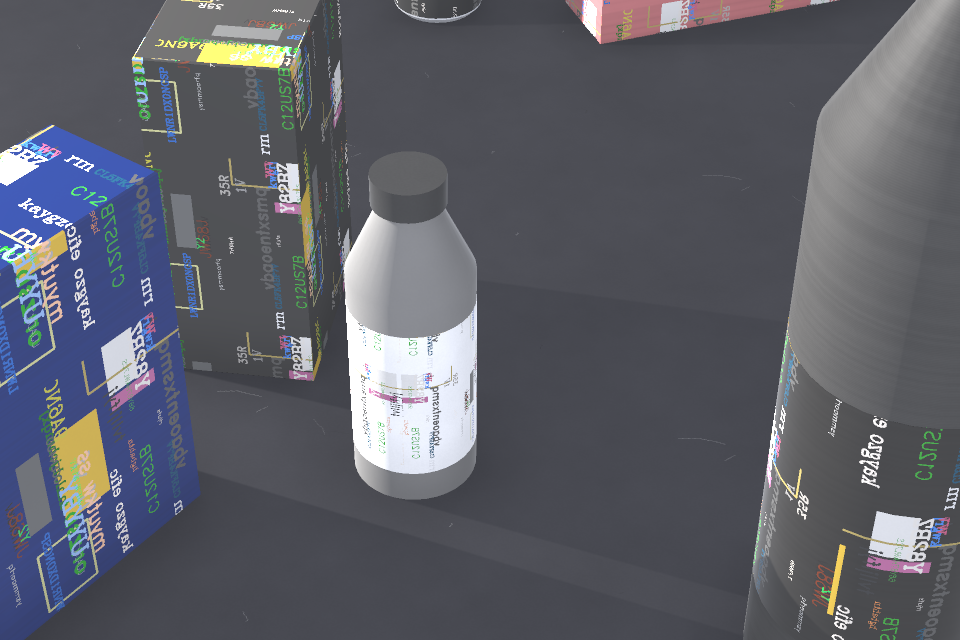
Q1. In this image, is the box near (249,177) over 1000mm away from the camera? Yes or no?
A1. No

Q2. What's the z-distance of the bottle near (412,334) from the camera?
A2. 686mm

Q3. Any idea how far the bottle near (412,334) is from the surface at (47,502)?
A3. 152mm

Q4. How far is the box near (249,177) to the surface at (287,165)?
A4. 18mm

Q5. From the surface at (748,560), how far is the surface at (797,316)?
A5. 177mm

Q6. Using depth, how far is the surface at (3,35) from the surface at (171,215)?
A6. 352mm

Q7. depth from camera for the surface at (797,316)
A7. 569mm

